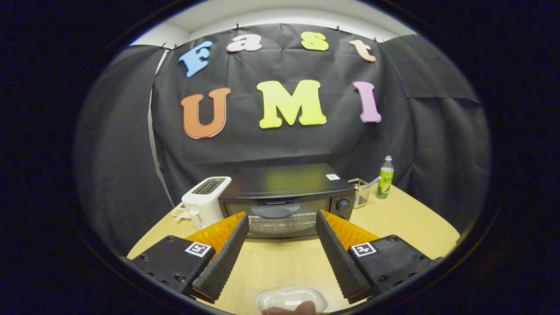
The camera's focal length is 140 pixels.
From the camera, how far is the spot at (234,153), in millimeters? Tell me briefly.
The spot at (234,153) sits 681 mm from the camera.
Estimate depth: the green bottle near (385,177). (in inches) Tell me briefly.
Seen from the camera, the green bottle near (385,177) lies at a depth of 18.3 in.
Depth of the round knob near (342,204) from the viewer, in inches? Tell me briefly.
The range from the camera to the round knob near (342,204) is 11.2 in.
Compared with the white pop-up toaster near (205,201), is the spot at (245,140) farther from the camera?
yes
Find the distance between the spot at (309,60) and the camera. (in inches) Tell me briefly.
The camera is separated from the spot at (309,60) by 24.9 in.
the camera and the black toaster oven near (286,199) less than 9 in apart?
no
